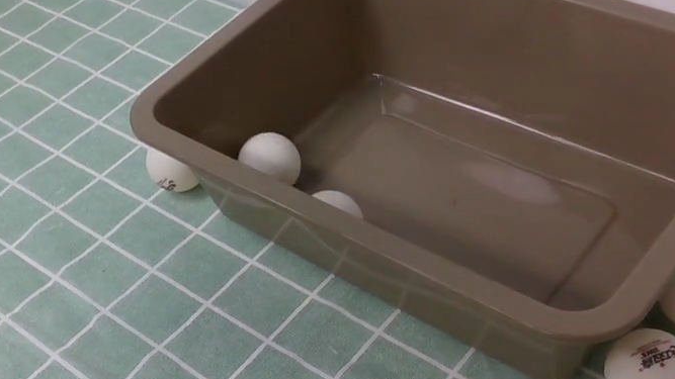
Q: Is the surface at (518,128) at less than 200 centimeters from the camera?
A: yes
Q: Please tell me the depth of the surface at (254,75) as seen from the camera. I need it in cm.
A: Close to 58.9 centimeters.
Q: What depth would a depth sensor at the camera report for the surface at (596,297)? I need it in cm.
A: 50.4 centimeters from the camera.
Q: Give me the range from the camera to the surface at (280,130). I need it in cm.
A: 62.2 centimeters or so.
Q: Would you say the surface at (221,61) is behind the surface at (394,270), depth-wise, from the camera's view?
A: yes
